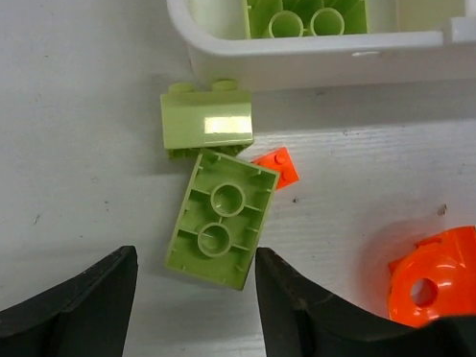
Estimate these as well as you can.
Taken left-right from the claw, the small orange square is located 3 centimetres right.
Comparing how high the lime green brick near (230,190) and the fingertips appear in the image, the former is higher.
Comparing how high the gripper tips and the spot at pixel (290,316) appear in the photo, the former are higher.
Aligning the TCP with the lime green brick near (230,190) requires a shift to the right.
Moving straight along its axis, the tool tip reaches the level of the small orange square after 4 centimetres.
